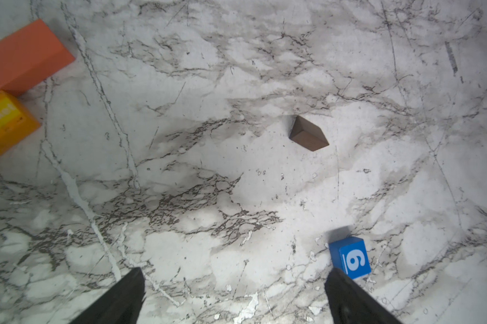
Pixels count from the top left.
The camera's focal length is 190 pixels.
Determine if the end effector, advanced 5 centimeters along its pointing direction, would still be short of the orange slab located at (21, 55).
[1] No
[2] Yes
[2] Yes
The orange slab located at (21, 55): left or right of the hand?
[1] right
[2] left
[2] left
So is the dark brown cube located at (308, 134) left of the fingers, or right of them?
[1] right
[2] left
[1] right
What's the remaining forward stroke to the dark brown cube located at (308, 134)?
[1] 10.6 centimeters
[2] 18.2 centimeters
[1] 10.6 centimeters
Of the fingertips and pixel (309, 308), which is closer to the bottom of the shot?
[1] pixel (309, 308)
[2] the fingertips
[1] pixel (309, 308)
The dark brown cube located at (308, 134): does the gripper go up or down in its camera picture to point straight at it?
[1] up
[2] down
[1] up
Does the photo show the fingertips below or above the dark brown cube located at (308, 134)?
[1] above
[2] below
[2] below
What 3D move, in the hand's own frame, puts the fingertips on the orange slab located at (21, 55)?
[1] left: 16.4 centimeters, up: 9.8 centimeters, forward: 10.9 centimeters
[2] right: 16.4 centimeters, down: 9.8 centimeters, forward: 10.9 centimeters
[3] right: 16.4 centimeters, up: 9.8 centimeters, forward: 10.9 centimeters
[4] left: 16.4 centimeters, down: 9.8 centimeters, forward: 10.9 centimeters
[1] left: 16.4 centimeters, up: 9.8 centimeters, forward: 10.9 centimeters
